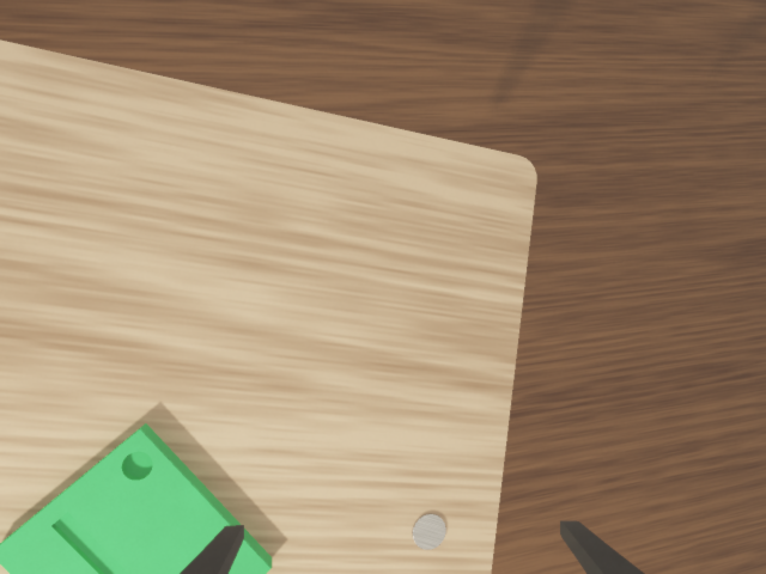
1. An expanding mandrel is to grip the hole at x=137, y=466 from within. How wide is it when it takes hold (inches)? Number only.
0.6
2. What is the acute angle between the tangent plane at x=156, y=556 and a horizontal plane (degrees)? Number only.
0
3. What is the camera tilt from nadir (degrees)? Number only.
13
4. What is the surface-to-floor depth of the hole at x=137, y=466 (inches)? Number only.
0.2
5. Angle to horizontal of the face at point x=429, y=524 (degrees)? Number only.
0
